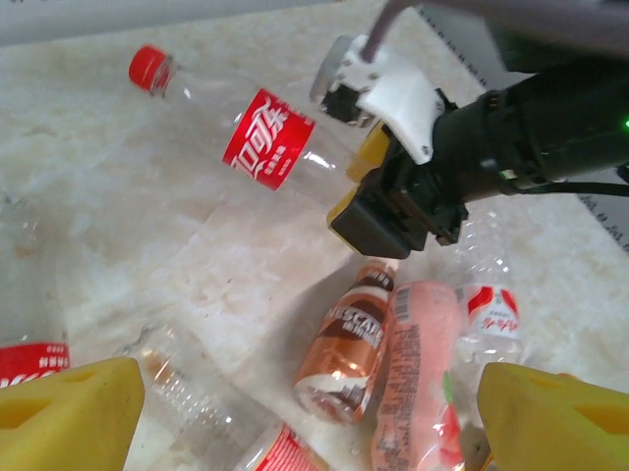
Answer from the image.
Can you tell how far the point at (621, 124) is from the camera? Reply in plain English.
Looks like 16cm.
What distance separates the point at (263, 264) from the camera? Reply in plain English.
The point at (263, 264) sits about 37cm away.
Could you estimate how far the point at (435, 159) is from the camera? Reply in plain English.
Roughly 22cm from the viewpoint.
